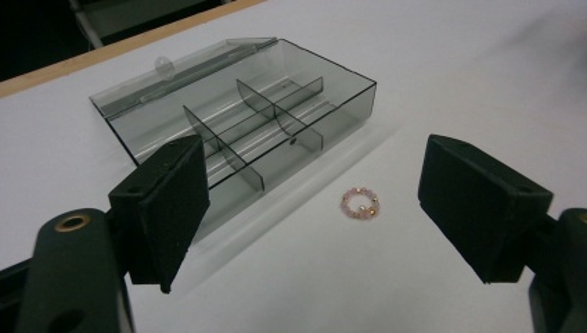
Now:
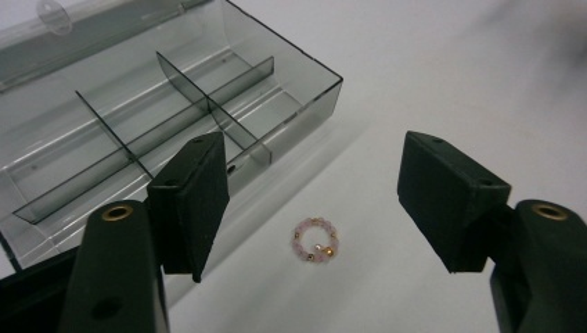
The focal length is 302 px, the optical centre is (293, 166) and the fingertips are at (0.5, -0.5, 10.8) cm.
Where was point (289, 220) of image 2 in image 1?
[338, 189]
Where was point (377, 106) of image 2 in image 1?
[410, 111]
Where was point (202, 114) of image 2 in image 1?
[269, 119]
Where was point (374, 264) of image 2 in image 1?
[411, 221]
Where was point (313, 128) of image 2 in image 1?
[355, 128]
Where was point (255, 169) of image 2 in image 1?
[308, 155]
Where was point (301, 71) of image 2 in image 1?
[343, 84]
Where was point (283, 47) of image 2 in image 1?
[329, 68]
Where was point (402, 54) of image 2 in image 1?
[431, 73]
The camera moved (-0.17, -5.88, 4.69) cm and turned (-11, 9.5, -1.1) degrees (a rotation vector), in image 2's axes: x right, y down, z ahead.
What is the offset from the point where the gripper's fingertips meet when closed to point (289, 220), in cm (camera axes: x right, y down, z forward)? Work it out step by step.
In image 1: (338, 189)
Lens distortion: small
Without the rotation = (338, 189) rotated by (11, -9.5, 1.1) degrees = (288, 131)
Shift in y = 131 - 220 = -89 px
Pixels from centre = 131 - 166 = -35 px
Depth = (focal length * move down - pixels from centre * move ahead) / shift = (302 * (-5.88) - (-35) * 4.69) / (-89) = (-1775.76 - (-164.15)) / (-89) = -1611.61 / (-89) = 18.1 cm
Right of the camera = (x - centre x) * depth / focal length = (289 - 293) * 18.1 / 302 = -0.2 cm
Down from the camera = (y - centre y) * depth / focal length = (220 - 166) * 18.1 / 302 = 3.2 cm
Offset = (right, down, depth) - fingertips = (-0.2, 3.2, 18.1) - (0.5, -0.5, 10.8) = (-0.7, 3.7, 7.3) cm
Is that point where the fingertips would close? no
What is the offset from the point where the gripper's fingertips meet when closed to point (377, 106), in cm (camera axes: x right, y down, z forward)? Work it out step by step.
In image 1: (410, 111)
Lens distortion: small
Without the rotation = (410, 111) rotated by (11, -9.5, 1.1) degrees = (361, 54)
Shift in y = 54 - 106 = -52 px
Pixels from centre = 54 - 166 = -112 px
Depth = (focal length * move down - pixels from centre * move ahead) / shift = (302 * (-5.88) - (-112) * 4.69) / (-52) = (-1775.76 - (-525.28)) / (-52) = -1250.48 / (-52) = 24.0 cm
Right of the camera = (x - centre x) * depth / focal length = (377 - 293) * 24.0 / 302 = 6.7 cm
Down from the camera = (y - centre y) * depth / focal length = (106 - 166) * 24.0 / 302 = -4.8 cm
Offset = (right, down, depth) - fingertips = (6.7, -4.8, 24.0) - (0.5, -0.5, 10.8) = (6.2, -4.3, 13.2) cm
Is that point where the fingertips would close? no
